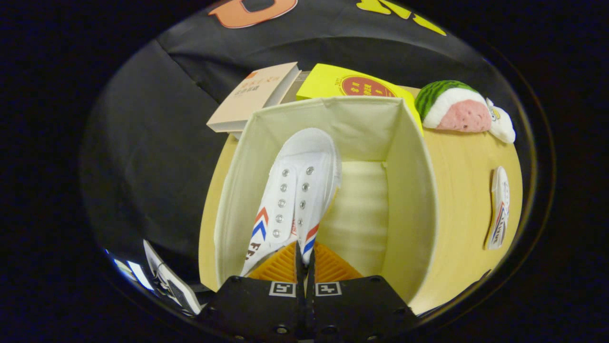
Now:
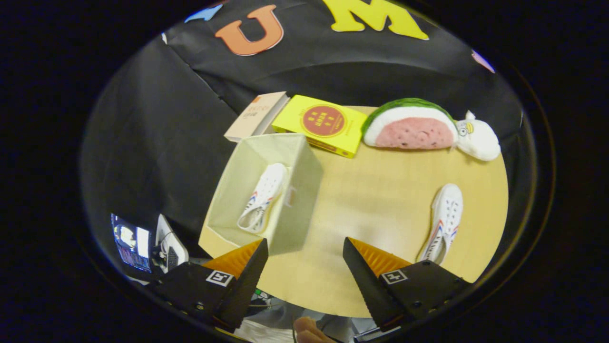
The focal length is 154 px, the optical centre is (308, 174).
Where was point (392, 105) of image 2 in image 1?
[449, 85]
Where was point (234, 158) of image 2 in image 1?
[245, 152]
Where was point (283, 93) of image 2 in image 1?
[294, 64]
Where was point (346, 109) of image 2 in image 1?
[389, 84]
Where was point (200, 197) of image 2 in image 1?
[185, 217]
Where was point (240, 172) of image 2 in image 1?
[259, 181]
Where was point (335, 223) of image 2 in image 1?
hidden
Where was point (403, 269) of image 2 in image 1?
on the gripper
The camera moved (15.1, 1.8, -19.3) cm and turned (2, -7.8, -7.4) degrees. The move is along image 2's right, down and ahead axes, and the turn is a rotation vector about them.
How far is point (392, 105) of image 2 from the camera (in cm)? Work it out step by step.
Match in image 1: (449, 85)
Lens distortion: too large to triangulate
Depth by eye ≈ 31.1 cm
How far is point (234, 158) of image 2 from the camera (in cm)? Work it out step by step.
Match in image 1: (245, 152)
Lens distortion: too large to triangulate
Depth by eye ≈ 37.2 cm
